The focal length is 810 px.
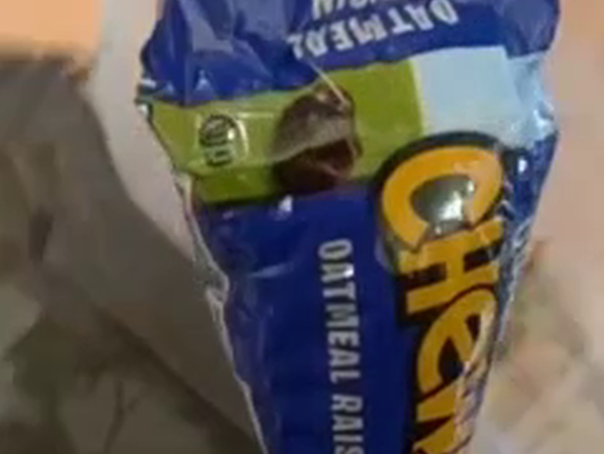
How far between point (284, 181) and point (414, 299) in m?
0.013

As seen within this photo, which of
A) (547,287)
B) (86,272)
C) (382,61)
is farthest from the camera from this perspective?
(547,287)

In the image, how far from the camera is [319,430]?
0.067 metres

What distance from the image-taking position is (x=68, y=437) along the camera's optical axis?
21.7 cm

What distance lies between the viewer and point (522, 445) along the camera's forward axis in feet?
0.936

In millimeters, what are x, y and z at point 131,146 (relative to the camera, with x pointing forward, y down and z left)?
(256, -25, 54)

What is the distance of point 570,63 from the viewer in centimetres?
35.8

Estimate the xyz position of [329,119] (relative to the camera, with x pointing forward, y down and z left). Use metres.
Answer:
(0.060, -0.008, -0.002)

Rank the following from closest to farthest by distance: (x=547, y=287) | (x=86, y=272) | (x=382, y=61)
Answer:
(x=382, y=61) < (x=86, y=272) < (x=547, y=287)

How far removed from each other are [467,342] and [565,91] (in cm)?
30.8

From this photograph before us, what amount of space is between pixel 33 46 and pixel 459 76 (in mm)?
230

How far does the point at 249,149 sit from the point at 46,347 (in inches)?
7.13

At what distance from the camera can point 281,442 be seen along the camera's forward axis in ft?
0.223

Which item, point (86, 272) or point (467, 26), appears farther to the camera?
point (86, 272)

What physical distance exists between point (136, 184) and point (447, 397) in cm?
19.7

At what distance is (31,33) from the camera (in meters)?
0.264

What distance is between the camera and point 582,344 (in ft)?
1.024

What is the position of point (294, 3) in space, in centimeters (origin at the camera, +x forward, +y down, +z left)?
(6.0, -1.6, 0.1)

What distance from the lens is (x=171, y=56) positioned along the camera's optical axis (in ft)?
0.207

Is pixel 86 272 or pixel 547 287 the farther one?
pixel 547 287

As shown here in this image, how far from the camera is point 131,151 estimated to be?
0.836ft

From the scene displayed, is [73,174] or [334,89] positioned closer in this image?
[334,89]
